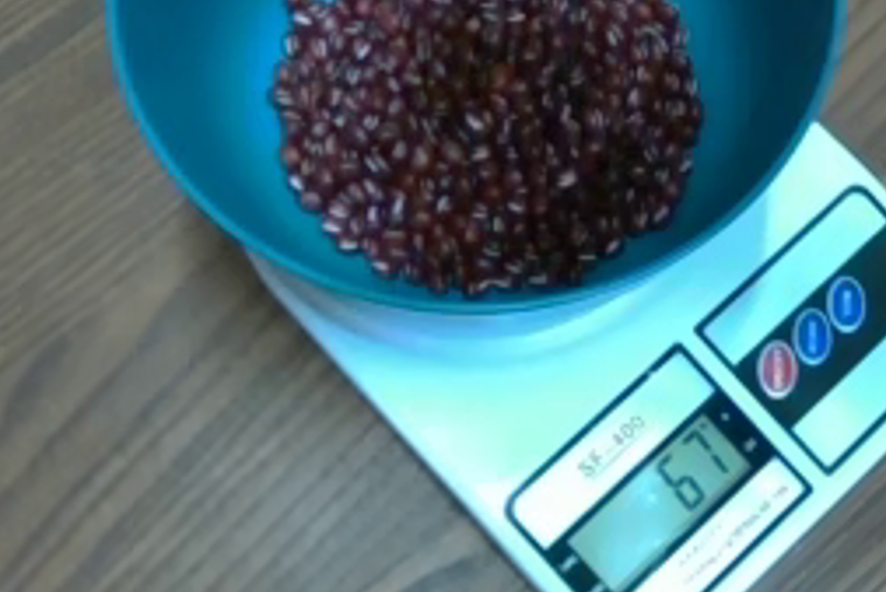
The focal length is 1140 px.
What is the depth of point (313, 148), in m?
0.30
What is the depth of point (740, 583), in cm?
30.8
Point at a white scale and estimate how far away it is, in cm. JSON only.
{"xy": [646, 425], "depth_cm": 31.2}
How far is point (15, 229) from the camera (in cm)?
34.2
